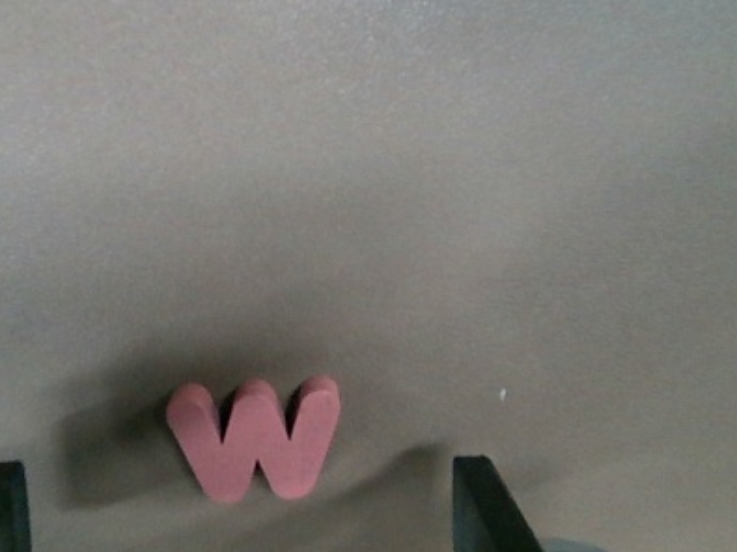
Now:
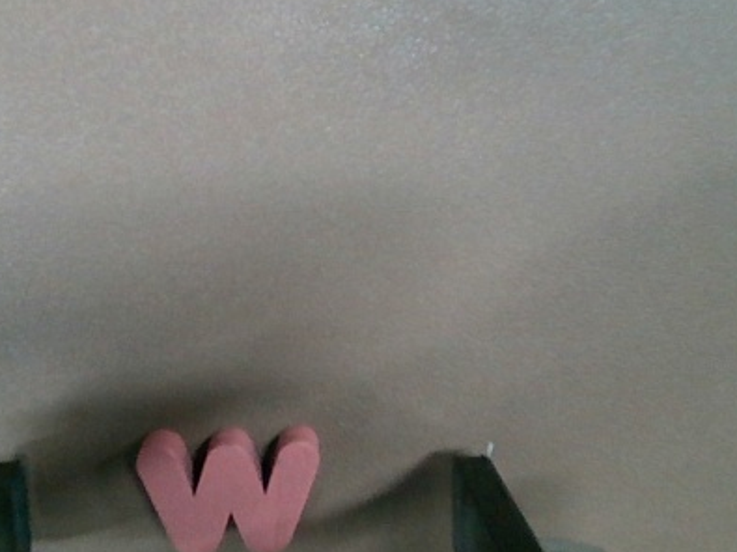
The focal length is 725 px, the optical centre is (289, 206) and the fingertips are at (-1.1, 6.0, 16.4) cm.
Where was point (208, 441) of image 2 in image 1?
[234, 392]
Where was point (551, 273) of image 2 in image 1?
[558, 224]
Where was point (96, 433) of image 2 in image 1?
[125, 390]
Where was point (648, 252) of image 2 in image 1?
[651, 202]
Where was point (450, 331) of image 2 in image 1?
[461, 284]
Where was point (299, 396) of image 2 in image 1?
[319, 348]
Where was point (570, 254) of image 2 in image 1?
[575, 205]
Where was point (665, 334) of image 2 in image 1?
[667, 283]
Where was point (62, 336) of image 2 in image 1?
[92, 296]
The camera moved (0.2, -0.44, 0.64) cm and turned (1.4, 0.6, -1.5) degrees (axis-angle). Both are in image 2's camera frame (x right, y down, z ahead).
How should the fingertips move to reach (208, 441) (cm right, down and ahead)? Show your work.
Same point in image 1: (234, 392)
Lens distortion: small
Without the rotation = (234, 392) rotated by (-1.4, -0.6, 1.5) degrees = (221, 410)
Shift in y = 410 − 441 = -31 px
Pixels from centre = 410 − 206 = 204 px
Depth = (focal length × move down − pixels from centre × move ahead) ÷ shift = (725 × (-0.44) − 204 × 0.64) ÷ (-31) = (-319 − 130.56) ÷ (-31) = -449.56 ÷ (-31) = 14.5 cm
Right of the camera = (x − centre x) × depth ÷ focal length = (208 − 289) × 14.5 ÷ 725 = -1.6 cm
Down from the camera = (y − centre y) × depth ÷ focal length = (441 − 206) × 14.5 ÷ 725 = 4.7 cm
Offset = (right, down, depth) − fingertips = (-1.6, 4.7, 14.5) − (-1.1, 6.0, 16.4) = (-0.5, -1.3, -1.9) cm
Would closing now pinch that exact spot? maybe
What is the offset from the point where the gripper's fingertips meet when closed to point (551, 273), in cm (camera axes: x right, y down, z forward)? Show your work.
Same point in image 1: (558, 224)
Lens distortion: small
Without the rotation = (558, 224) rotated by (-1.4, -0.6, 1.5) degrees = (549, 249)
Shift in y = 249 − 273 = -24 px
Pixels from centre = 249 − 206 = 43 px
Depth = (focal length × move down − pixels from centre × move ahead) ÷ shift = (725 × (-0.44) − 43 × 0.64) ÷ (-24) = (-319 − 27.52) ÷ (-24) = -346.52 ÷ (-24) = 14.4 cm
Right of the camera = (x − centre x) × depth ÷ focal length = (551 − 289) × 14.4 ÷ 725 = 5.2 cm
Down from the camera = (y − centre y) × depth ÷ focal length = (273 − 206) × 14.4 ÷ 725 = 1.3 cm
Offset = (right, down, depth) − fingertips = (5.2, 1.3, 14.4) − (-1.1, 6.0, 16.4) = (6.3, -4.7, -2.0) cm
Would closing now pinch that exact spot? no
